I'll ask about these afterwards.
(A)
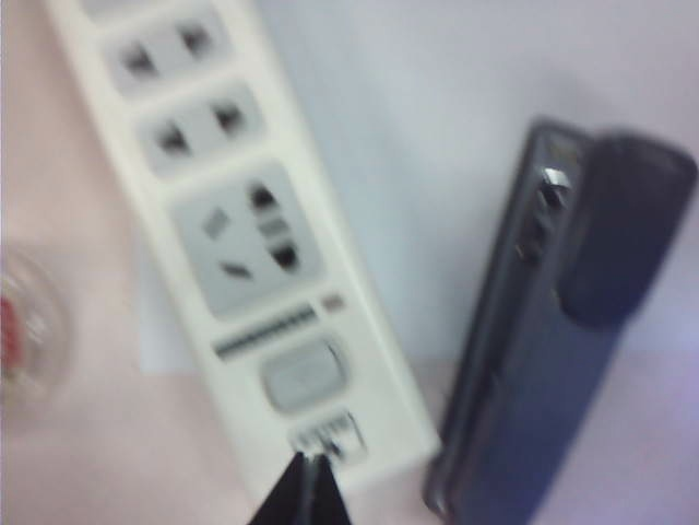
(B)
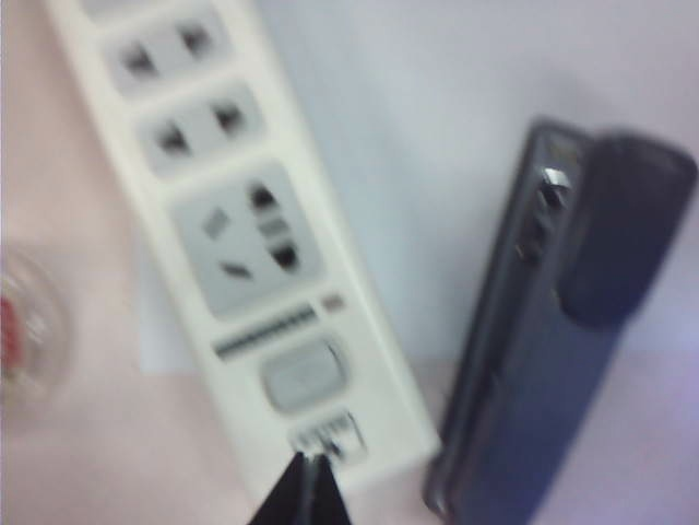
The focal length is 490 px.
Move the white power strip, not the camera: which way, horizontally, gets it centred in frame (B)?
Right
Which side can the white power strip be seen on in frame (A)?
Left
